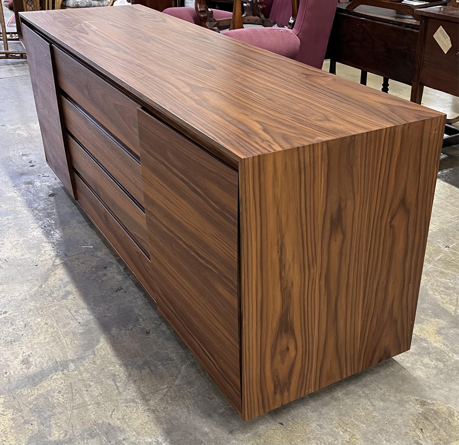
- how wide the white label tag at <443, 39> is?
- 0.06 m
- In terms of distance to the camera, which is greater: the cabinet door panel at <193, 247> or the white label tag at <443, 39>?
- The white label tag
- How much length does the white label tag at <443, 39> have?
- 0.10 m
